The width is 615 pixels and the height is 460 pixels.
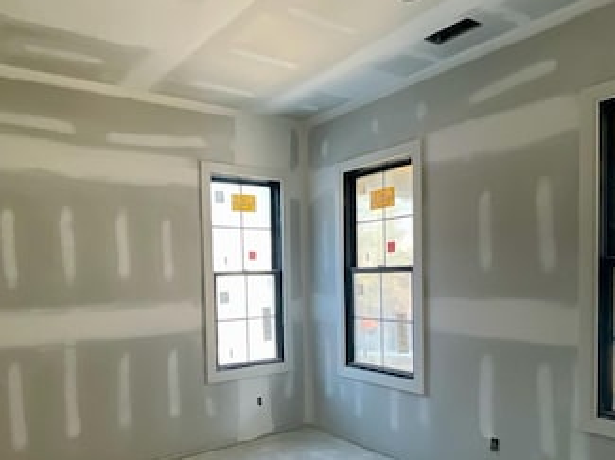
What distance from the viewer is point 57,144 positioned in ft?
12.2

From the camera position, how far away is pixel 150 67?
12.0ft

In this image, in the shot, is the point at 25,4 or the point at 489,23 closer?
the point at 25,4

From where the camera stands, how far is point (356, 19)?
3204mm

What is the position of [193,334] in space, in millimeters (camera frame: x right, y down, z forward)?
(-952, 874, 4236)

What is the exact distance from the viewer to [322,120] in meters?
4.97

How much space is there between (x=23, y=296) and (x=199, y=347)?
1.43 m

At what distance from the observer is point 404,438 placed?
4.04 meters

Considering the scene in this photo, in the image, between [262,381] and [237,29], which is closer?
[237,29]

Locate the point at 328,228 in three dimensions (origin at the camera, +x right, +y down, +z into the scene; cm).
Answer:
(17, 1, 487)

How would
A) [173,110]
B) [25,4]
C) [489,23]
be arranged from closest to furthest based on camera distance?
[25,4] < [489,23] < [173,110]

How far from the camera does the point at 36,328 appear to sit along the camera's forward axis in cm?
348

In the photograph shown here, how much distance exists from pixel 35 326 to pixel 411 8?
310 centimetres

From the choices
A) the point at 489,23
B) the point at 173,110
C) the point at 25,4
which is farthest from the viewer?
the point at 173,110

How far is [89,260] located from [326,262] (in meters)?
2.08

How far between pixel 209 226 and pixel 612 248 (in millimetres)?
2807

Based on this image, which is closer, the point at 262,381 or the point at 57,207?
the point at 57,207

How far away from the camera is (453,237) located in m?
3.81

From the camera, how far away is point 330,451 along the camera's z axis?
14.0 feet

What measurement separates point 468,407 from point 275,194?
248cm

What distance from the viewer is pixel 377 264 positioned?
4.51 m

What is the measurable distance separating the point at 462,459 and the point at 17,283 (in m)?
3.32

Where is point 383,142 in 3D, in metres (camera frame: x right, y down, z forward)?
(0.57, -0.66, 4.39)
